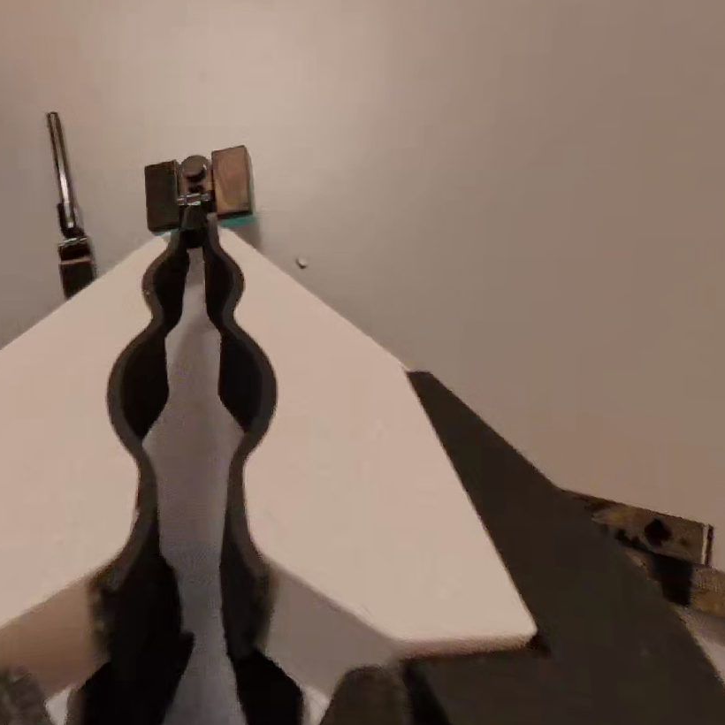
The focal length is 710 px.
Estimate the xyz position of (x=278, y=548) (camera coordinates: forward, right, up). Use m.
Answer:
(0.073, -0.009, -0.018)

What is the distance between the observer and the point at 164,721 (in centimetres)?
15.0

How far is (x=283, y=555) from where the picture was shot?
0.07 metres

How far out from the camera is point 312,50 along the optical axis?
18.0cm

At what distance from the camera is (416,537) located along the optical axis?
0.256 ft

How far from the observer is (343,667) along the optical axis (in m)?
0.07

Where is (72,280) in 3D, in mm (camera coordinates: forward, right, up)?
(158, -70, 20)

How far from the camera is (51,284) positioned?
0.16 meters

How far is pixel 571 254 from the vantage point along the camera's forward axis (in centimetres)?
17.6

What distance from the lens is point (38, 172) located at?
0.550ft

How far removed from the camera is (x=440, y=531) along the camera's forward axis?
0.08 m

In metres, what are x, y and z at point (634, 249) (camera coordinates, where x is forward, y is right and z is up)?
(0.177, 0.057, 0.027)
